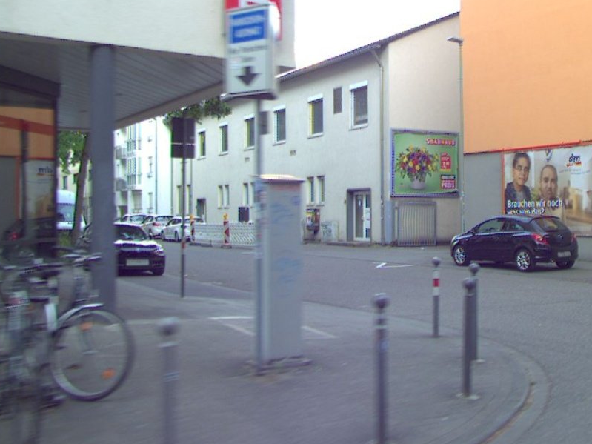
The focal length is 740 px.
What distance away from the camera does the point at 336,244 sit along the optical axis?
33.1m

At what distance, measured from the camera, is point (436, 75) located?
32.6m

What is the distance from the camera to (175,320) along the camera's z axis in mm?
9110

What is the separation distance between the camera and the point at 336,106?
35.3 metres

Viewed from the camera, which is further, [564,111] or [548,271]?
[564,111]

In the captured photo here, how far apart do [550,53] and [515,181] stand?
160 inches

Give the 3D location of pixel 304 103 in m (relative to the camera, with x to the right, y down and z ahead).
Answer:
(0.45, -5.91, 38.15)

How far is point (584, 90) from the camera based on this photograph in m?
21.3

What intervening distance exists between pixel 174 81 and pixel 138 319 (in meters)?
4.01

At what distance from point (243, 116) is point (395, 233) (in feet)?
55.5

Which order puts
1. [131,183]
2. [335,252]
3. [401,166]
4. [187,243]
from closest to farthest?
[187,243] → [335,252] → [401,166] → [131,183]

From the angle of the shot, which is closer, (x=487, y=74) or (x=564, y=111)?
(x=564, y=111)

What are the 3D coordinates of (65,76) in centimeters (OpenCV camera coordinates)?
(-337, -205, 1091)

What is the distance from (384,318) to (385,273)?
8.24 meters

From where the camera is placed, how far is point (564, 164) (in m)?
22.1

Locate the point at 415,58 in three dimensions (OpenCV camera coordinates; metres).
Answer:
(5.24, -6.91, 31.93)

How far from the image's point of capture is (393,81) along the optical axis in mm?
31435

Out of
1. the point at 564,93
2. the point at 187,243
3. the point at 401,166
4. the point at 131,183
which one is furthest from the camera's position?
the point at 131,183

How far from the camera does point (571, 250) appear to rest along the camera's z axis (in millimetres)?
18773

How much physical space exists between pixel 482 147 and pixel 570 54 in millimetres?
4440

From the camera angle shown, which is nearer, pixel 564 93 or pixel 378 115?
pixel 564 93

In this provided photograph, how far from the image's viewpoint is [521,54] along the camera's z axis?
23.4m

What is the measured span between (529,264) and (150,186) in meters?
43.6
